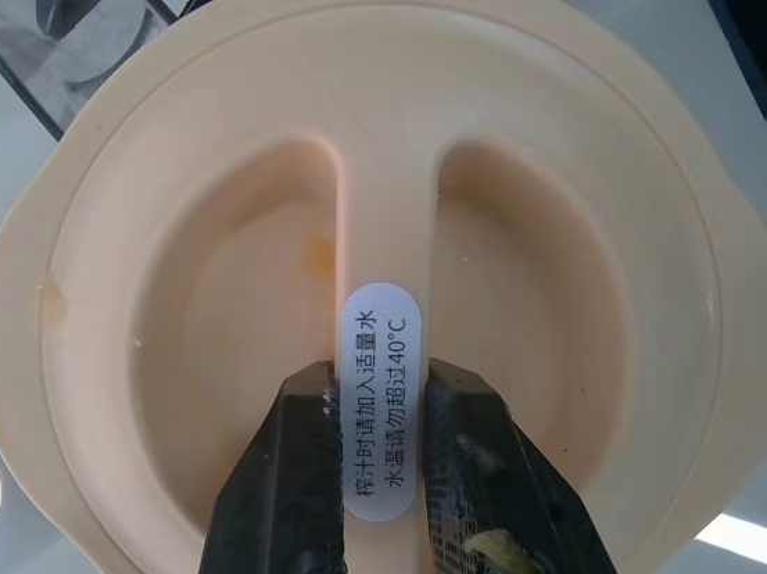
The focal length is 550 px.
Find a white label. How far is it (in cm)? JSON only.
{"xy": [379, 402], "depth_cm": 9.0}
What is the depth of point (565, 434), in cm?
10.5
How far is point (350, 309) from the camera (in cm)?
8.9
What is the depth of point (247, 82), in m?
0.09
